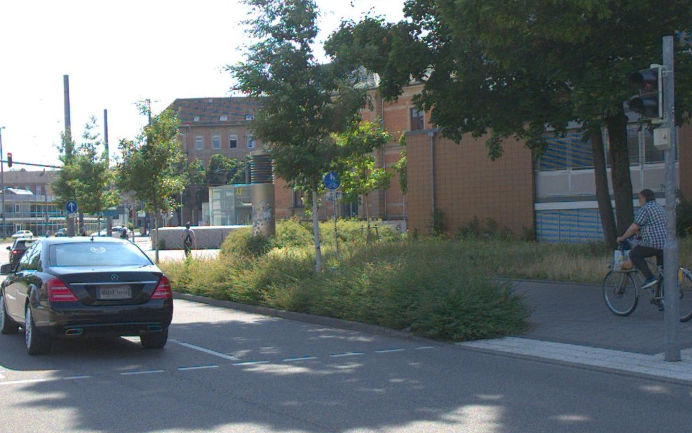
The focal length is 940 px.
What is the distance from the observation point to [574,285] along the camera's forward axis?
19.5 m

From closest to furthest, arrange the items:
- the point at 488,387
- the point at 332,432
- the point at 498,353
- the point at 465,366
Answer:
1. the point at 332,432
2. the point at 488,387
3. the point at 465,366
4. the point at 498,353

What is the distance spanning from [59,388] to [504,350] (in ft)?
18.5

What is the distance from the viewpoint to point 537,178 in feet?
123

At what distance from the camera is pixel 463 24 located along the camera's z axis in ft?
57.4

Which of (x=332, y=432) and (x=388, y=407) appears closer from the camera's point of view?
(x=332, y=432)

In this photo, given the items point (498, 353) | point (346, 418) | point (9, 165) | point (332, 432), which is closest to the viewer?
point (332, 432)

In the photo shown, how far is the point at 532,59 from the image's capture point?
2049cm

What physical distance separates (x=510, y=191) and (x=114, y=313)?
2836 cm

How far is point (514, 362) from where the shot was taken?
36.4 ft

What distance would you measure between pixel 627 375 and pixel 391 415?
3.32 meters

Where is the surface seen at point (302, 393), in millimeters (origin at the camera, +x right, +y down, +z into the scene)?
(-419, 1628, 9085)

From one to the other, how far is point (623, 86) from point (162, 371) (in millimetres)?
10854

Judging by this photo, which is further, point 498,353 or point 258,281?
point 258,281

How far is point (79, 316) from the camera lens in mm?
11180

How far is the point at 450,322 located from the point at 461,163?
2679cm

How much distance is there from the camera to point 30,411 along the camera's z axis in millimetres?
8150

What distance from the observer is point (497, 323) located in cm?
1354

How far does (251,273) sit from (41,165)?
41100 millimetres

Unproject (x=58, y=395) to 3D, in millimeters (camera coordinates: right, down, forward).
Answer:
(-2795, 1662, 9005)

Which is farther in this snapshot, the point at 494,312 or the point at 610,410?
the point at 494,312

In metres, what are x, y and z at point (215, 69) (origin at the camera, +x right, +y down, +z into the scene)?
(-2.38, -2.56, 17.20)

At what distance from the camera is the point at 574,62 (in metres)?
18.7
